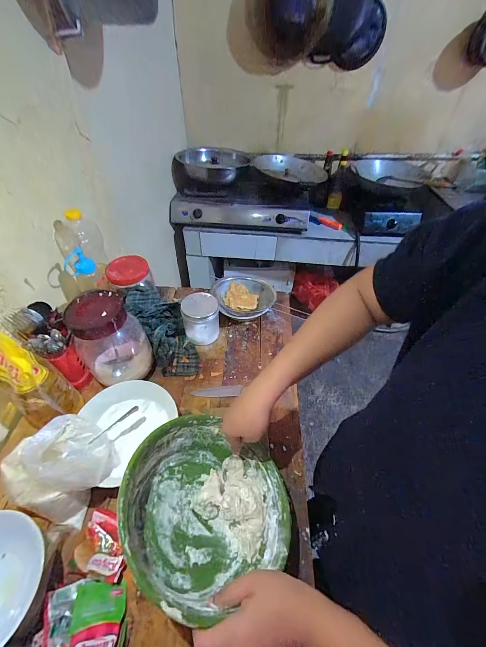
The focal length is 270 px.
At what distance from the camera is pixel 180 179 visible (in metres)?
1.404

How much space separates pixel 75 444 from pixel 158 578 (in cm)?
25.2

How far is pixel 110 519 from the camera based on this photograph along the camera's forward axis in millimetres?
440

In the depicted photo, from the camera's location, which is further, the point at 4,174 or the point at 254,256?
the point at 254,256

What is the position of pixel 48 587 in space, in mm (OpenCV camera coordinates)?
(-275, 376, 389)

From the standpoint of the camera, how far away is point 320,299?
1.680m

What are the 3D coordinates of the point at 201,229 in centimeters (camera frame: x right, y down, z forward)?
(-22.4, -50.1, 146.3)

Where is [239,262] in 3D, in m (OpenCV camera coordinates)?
(-0.020, -0.373, 1.668)

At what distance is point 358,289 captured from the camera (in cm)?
36.8

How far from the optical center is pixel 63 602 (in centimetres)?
37.4

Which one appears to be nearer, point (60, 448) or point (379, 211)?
point (60, 448)

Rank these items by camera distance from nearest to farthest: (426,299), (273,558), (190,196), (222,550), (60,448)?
(273,558) → (222,550) → (60,448) → (190,196) → (426,299)

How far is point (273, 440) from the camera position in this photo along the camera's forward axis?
0.546 meters

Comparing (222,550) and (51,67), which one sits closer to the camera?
(222,550)

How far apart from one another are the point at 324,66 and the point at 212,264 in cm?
167.5

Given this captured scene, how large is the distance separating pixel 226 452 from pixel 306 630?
0.248 meters

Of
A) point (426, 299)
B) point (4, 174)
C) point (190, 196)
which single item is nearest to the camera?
point (4, 174)

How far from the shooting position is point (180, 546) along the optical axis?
0.384m

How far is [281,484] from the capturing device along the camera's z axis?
43.9 centimetres

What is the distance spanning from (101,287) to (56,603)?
565 millimetres

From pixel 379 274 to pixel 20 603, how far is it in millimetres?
1945

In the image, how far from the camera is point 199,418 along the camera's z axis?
463 millimetres

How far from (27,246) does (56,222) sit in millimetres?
113
